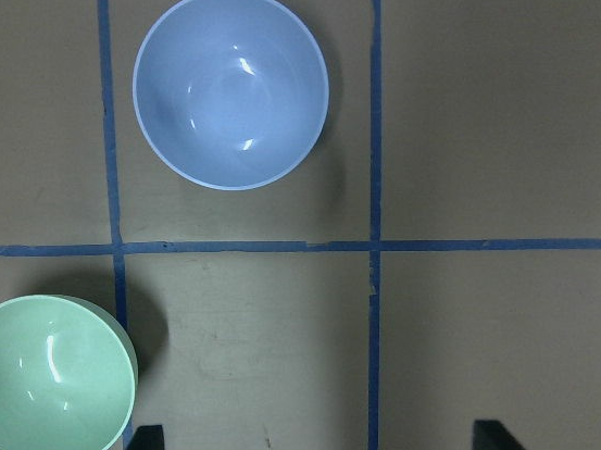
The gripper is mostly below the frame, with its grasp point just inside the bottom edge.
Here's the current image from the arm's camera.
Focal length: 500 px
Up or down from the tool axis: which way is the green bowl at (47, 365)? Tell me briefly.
It's down in the gripper's frame.

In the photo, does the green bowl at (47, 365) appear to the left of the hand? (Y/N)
Y.

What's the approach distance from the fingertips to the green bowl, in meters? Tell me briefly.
Something like 0.307 meters.

